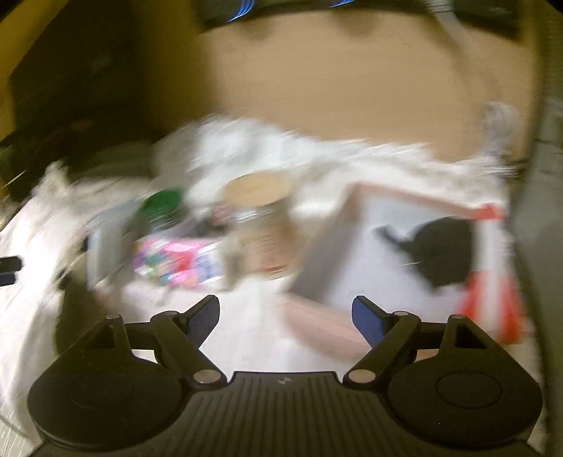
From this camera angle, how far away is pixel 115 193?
1.399ft

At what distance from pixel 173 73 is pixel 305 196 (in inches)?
12.55

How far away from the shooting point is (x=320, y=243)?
0.784 ft

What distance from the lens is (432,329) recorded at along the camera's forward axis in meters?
0.078

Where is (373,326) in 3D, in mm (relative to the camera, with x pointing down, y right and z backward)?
(37, 38, -102)

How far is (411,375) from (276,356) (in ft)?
0.613

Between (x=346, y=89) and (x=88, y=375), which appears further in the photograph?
(x=346, y=89)

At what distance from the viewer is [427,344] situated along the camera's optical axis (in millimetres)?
76

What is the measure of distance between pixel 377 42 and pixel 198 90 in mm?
293

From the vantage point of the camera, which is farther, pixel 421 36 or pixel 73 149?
pixel 73 149

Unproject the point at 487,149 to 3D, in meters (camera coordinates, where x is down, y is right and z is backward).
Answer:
(-0.120, 0.277, -0.265)

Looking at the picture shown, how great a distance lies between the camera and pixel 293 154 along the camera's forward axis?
1.182ft

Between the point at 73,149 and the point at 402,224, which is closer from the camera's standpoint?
the point at 402,224

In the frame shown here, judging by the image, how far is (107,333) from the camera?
0.071 metres

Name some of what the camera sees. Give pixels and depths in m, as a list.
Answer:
- brown cylindrical container (264, 225): 0.245 m
- pink patterned pack (176, 260): 0.267 m

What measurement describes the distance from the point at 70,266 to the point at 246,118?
1.163ft

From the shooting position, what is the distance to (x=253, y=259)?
0.278 metres

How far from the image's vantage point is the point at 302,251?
293 millimetres
